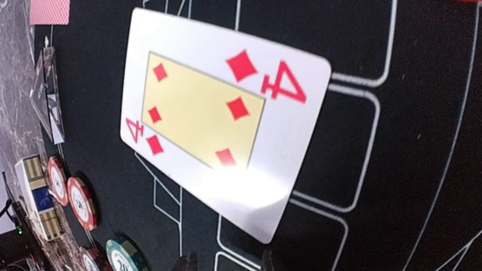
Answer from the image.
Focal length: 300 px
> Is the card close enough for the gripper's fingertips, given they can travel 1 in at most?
no
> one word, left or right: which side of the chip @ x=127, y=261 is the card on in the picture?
right
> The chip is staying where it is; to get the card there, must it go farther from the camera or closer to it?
farther
